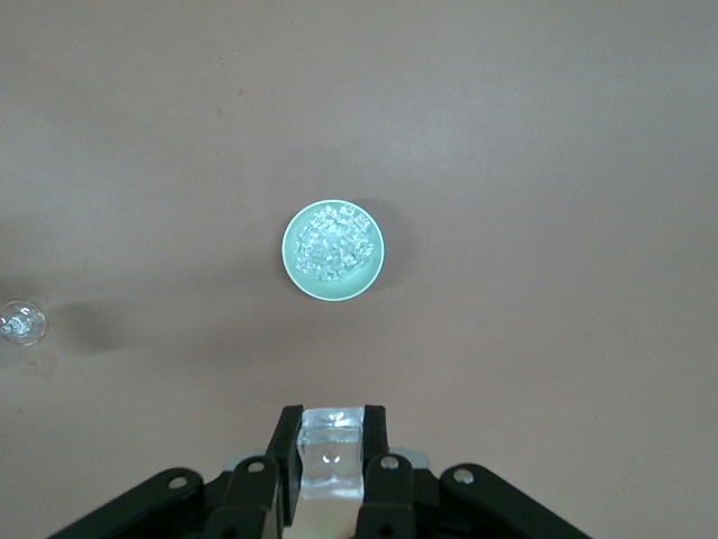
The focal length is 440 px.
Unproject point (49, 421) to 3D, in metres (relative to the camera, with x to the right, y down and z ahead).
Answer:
(-0.492, 0.237, 0.679)

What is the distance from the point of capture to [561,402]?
0.671 m

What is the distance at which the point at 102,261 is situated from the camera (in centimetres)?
63.0

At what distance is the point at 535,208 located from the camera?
0.614 metres

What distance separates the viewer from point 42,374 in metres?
0.663

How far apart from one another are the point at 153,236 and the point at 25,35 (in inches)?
11.99

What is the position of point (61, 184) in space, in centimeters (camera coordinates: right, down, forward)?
(-42.6, -12.3, 60.9)

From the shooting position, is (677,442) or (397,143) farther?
(677,442)

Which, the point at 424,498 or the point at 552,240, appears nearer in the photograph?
the point at 424,498

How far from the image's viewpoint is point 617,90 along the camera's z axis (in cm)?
58.3

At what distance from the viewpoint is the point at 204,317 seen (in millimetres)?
646

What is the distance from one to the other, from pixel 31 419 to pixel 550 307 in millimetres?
820

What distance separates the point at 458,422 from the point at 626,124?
496mm

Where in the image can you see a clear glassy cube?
(331, 450)

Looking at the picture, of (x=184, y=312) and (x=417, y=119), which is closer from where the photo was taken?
(x=417, y=119)

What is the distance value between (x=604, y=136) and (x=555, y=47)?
137 mm

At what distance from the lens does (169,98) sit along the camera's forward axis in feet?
1.929

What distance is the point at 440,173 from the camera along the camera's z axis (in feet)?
1.985
